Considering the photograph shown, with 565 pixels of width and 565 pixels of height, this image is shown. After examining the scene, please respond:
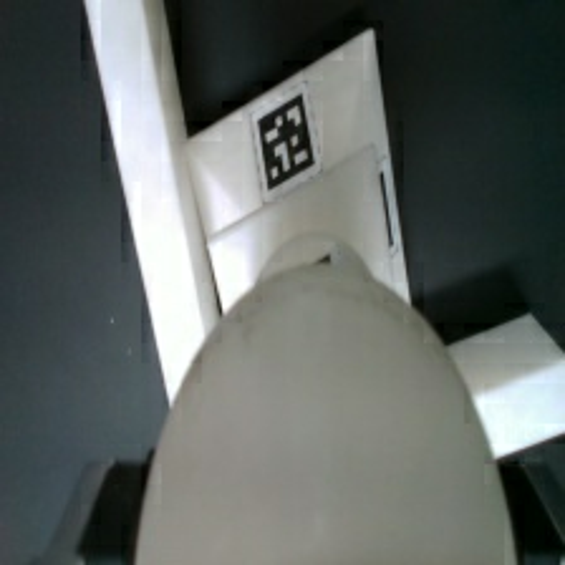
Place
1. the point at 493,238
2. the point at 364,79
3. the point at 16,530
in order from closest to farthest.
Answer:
the point at 364,79 → the point at 493,238 → the point at 16,530

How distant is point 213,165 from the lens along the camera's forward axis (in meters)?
0.172

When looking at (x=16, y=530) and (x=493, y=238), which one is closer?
(x=493, y=238)

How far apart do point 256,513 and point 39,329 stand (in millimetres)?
180

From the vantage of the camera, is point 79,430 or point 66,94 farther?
point 79,430

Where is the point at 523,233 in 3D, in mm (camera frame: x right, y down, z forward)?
(114, -12, 192)

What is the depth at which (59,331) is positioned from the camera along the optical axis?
19.7 cm

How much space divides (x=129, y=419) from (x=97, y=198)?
6.6 cm

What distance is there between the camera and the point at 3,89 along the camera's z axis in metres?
0.176

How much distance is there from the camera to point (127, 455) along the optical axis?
0.210m

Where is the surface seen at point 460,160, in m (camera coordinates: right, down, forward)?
(0.080, -0.031, 0.185)

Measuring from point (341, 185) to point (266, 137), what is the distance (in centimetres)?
5.3

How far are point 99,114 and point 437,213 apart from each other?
0.516 feet

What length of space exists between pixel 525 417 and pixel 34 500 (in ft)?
0.807

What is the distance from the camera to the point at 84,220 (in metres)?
0.187

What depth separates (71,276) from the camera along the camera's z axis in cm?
19.2

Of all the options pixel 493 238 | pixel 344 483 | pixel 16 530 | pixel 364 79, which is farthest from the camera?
pixel 16 530

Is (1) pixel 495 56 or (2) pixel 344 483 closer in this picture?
(2) pixel 344 483

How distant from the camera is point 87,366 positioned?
0.659 ft

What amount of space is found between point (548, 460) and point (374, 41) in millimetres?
159

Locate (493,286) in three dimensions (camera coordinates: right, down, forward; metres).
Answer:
(0.102, 0.002, 0.197)

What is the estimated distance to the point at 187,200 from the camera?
167 millimetres

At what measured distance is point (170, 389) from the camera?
0.562 feet
